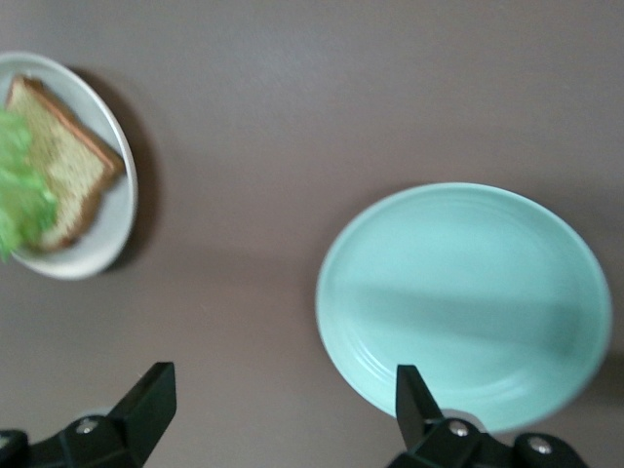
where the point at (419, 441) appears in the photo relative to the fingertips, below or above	below
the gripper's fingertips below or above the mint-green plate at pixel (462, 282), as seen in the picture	below
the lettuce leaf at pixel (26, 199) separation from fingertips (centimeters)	31.4
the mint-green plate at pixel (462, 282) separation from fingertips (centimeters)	17.5
